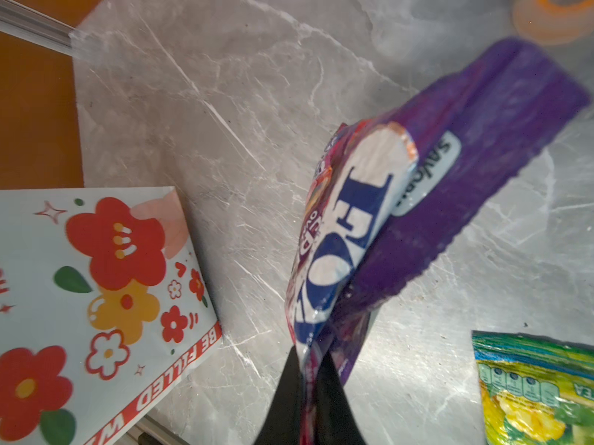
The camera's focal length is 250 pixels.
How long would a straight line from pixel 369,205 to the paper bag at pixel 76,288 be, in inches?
9.5 in.
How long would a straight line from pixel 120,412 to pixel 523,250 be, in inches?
12.8 in.
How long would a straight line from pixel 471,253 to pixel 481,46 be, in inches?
5.4 in.
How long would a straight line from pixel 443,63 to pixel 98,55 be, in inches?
23.3 in.
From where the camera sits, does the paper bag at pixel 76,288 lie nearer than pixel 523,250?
No.
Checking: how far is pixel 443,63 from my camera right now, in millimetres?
180 mm.
